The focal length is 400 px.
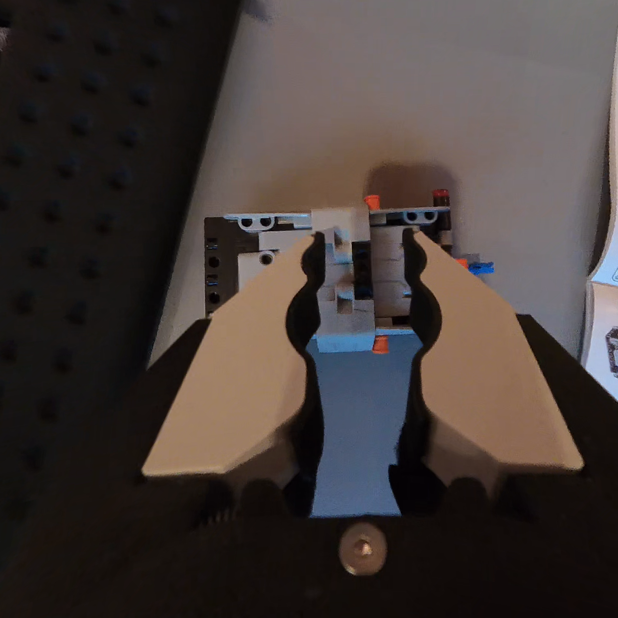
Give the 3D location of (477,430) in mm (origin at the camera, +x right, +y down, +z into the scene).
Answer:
(29, 20, 67)

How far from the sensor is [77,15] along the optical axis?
0.20 m

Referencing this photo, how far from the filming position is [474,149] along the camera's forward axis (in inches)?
8.11

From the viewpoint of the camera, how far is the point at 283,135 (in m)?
0.21

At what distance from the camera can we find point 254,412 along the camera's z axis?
7.7 centimetres

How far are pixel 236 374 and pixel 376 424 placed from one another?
0.14 metres

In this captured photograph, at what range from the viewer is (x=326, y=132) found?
0.699 feet

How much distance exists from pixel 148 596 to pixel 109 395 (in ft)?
0.55

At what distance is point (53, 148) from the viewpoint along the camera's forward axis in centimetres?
20.3

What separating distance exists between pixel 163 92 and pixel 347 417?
0.18 meters

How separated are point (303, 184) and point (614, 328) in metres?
0.18

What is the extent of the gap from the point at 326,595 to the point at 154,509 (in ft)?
0.10

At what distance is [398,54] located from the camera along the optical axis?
0.21 meters

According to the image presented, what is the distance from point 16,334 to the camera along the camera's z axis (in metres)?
0.20

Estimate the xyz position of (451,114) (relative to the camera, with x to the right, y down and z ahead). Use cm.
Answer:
(8.1, -11.1, 20.7)

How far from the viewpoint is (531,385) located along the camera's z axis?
73 millimetres

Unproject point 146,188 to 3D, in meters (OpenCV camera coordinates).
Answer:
(-0.075, -0.059, 0.201)

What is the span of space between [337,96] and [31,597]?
22.2cm
